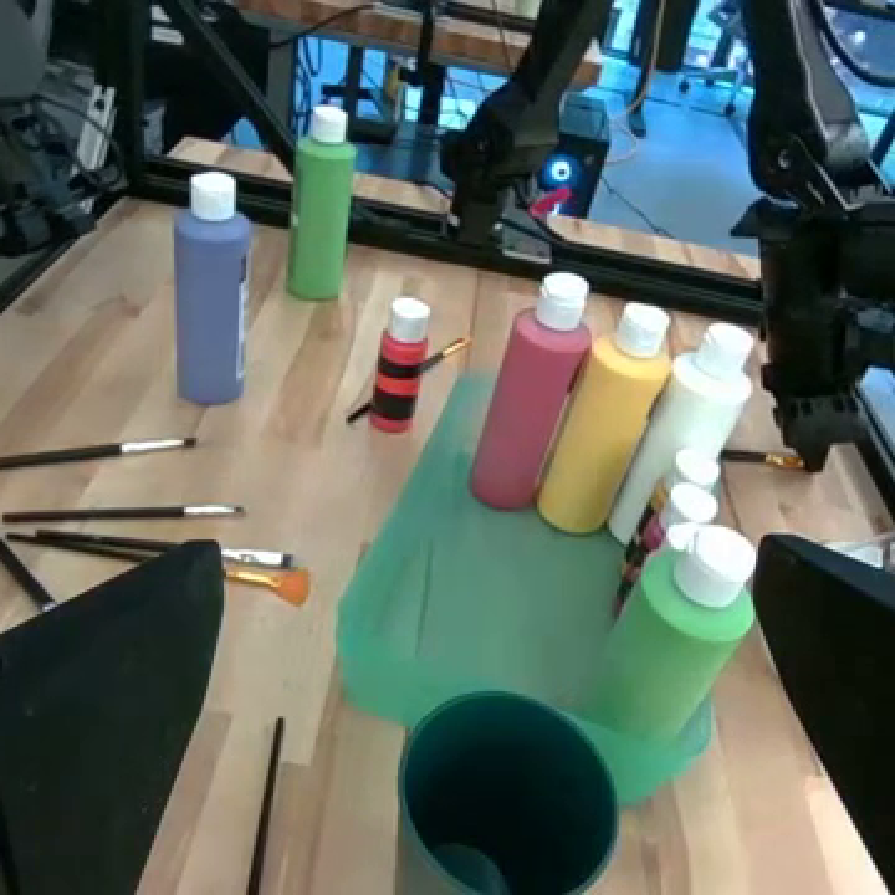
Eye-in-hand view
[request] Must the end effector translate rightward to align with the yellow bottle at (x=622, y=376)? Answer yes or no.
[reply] Yes
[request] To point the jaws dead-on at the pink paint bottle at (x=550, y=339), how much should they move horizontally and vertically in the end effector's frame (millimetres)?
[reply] Right by 58 mm, down by 56 mm
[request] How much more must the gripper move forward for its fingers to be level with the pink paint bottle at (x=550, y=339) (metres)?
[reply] Around 0.371 m
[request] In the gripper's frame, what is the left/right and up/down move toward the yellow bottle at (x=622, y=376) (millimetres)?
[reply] Right by 99 mm, down by 76 mm
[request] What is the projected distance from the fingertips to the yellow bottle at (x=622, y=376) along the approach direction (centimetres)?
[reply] Around 36.0 cm
